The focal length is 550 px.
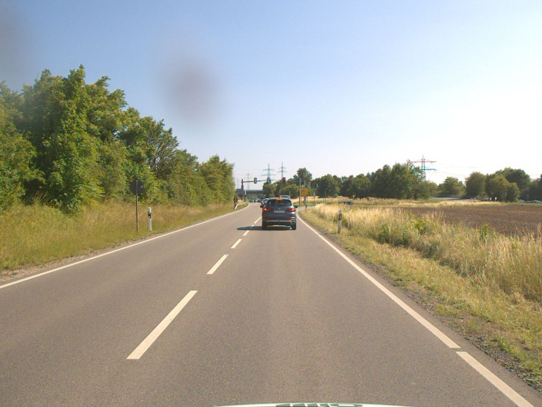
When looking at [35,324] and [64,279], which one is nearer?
[35,324]

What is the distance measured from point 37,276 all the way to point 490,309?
323 inches

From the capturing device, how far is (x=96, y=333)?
6251 mm

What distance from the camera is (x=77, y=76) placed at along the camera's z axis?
23948 millimetres

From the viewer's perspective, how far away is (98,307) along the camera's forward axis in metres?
7.83

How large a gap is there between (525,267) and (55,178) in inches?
735

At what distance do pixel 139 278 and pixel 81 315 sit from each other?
322 centimetres

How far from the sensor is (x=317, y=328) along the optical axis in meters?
6.63

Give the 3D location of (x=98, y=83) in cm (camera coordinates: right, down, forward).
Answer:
(-1067, -703, 3414)

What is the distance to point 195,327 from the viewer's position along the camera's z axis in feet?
22.2

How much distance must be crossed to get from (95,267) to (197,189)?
164 feet

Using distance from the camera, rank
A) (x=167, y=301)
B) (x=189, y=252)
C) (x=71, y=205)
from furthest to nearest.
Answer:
(x=71, y=205) > (x=189, y=252) > (x=167, y=301)

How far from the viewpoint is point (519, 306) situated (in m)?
8.18

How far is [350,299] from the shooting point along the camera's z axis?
8417 mm

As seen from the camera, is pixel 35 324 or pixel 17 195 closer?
pixel 35 324

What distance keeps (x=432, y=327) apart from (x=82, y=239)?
13.1m

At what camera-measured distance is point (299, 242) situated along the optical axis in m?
19.4

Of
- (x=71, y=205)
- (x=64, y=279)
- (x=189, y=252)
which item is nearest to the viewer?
(x=64, y=279)

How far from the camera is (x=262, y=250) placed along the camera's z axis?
53.8ft

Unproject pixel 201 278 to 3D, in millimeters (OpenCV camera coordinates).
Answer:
(-1344, 1381, 10598)

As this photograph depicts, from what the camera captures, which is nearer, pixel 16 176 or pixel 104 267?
pixel 104 267

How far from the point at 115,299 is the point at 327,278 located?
4.07 meters

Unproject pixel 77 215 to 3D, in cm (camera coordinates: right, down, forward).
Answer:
(-864, 50, 2482)
